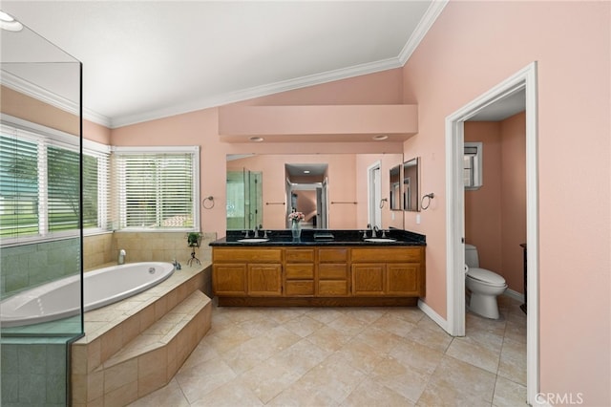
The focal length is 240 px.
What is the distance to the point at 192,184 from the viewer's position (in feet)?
10.7

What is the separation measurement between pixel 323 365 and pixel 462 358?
3.62 ft

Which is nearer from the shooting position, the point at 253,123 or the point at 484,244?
the point at 253,123

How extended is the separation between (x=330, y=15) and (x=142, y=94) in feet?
7.32

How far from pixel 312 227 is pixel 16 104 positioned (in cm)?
276

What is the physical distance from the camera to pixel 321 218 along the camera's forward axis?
129 inches

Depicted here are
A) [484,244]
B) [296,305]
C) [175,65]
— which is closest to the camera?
[175,65]

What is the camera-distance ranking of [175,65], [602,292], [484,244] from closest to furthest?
[602,292] → [175,65] → [484,244]

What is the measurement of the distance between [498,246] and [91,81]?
526 centimetres

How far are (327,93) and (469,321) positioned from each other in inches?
124

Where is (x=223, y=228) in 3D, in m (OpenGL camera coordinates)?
(-1.12, -0.35, -3.26)

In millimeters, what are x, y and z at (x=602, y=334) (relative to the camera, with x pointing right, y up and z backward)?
(1333, -588, -1066)

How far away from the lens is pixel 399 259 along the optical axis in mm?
2717

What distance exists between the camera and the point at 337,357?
6.18 ft

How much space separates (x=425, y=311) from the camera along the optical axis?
2.63m

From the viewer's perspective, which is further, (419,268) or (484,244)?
(484,244)

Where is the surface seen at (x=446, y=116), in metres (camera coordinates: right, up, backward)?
(1.31, 0.81, -2.21)

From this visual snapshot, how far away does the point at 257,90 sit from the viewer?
3.19m

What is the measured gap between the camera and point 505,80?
1.55 metres

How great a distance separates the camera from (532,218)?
137 centimetres

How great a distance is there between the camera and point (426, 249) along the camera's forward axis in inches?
105

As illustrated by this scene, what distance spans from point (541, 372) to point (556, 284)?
0.53 m

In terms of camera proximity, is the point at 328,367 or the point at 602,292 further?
the point at 328,367
